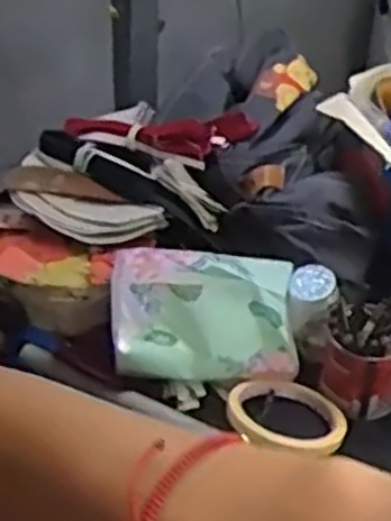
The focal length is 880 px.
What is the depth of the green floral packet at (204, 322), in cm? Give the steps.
Edge pixels: (110, 314), (287, 314)
Real size ≈ 14.5 cm
Apparent size = 287 − 110 = 177 px
Distance from the camera = focal length × real size / apparent size = 880 × 14.5 / 177 = 72.1 cm
